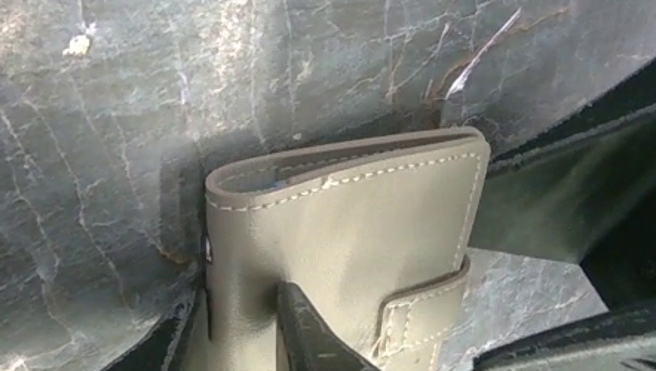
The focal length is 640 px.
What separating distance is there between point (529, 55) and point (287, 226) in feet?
0.359

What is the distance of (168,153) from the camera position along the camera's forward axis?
0.127 m

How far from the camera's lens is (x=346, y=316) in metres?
0.162

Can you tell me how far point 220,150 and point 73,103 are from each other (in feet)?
0.116

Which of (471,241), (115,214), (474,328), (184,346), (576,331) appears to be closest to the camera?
(184,346)

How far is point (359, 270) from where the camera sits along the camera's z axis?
0.157 m

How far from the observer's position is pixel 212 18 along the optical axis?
12.2cm

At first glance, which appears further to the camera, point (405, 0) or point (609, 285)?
point (609, 285)

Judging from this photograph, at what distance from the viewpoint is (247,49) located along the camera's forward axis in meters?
0.131

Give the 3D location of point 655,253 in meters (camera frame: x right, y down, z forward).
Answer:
(0.097, 0.021, 0.205)

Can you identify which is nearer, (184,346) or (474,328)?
(184,346)

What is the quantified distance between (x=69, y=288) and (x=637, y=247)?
0.559 ft

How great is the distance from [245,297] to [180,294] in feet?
0.056

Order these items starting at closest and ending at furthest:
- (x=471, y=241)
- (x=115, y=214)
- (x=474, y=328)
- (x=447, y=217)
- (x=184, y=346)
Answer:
1. (x=184, y=346)
2. (x=115, y=214)
3. (x=447, y=217)
4. (x=471, y=241)
5. (x=474, y=328)

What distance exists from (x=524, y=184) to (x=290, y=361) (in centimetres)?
10.9

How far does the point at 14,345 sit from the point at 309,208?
66mm

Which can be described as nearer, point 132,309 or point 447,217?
point 132,309

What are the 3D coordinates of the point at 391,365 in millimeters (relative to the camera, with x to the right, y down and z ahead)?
(17, 51, 182)

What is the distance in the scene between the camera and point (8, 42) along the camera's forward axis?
9.7 cm

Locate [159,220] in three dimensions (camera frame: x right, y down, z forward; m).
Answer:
(-0.036, 0.007, 0.132)

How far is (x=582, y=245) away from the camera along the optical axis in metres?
0.215

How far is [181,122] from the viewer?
0.415ft

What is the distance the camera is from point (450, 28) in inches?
6.84
